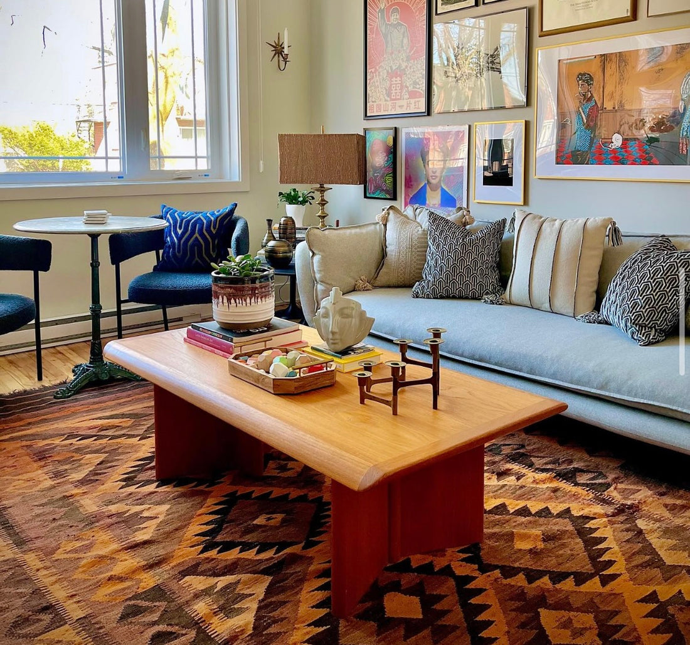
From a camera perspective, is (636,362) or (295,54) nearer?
(636,362)

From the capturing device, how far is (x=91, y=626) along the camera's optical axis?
1778 millimetres

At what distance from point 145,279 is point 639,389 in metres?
2.52

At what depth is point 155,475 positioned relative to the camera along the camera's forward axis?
2.62 m

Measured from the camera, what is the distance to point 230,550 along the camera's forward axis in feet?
6.98

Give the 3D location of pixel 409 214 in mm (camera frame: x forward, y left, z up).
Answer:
(4059, -347, 586)

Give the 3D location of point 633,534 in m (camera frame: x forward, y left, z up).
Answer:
(2.20, -0.84, -0.62)

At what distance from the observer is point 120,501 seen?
2.43 metres

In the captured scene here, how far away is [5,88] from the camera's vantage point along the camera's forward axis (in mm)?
4121

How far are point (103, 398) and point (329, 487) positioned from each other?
1.44 metres

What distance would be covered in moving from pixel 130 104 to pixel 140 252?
3.44 ft

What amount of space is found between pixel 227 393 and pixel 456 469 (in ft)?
2.18

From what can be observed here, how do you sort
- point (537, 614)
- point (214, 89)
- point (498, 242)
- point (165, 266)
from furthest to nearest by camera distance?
point (214, 89) > point (165, 266) > point (498, 242) > point (537, 614)

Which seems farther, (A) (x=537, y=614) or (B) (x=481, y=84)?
(B) (x=481, y=84)

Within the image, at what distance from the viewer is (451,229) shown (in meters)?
3.57

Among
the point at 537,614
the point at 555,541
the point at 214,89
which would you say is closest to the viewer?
the point at 537,614

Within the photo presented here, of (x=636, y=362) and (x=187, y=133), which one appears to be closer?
(x=636, y=362)

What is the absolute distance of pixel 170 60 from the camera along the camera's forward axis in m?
4.72

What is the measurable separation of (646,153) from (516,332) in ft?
3.62

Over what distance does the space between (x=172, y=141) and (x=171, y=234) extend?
38.1 inches

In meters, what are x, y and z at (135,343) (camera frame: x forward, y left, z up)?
(2.58, 0.72, -0.07)

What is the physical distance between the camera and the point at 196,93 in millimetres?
4887

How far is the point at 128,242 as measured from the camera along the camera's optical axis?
13.0 feet
